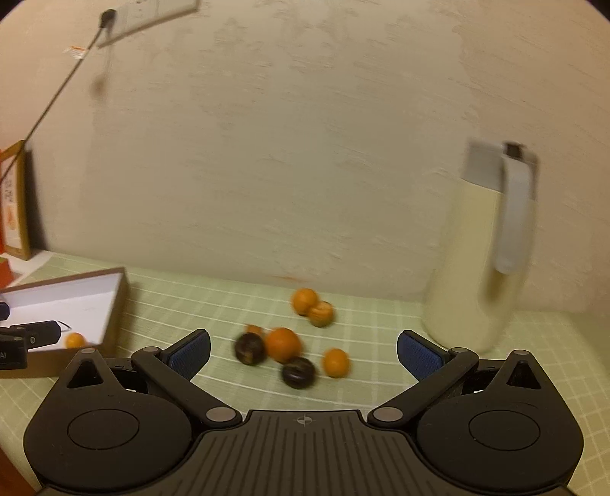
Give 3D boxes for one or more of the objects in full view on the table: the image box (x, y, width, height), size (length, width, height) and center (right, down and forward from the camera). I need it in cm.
dark purple fruit: [281, 357, 35, 32], [3.1, 3.0, 2.4], [-0.6, 13.6, 28.2] cm
dark purple fruit: [234, 332, 32, 34], [3.4, 3.1, 2.6], [-6.3, 12.0, 31.2] cm

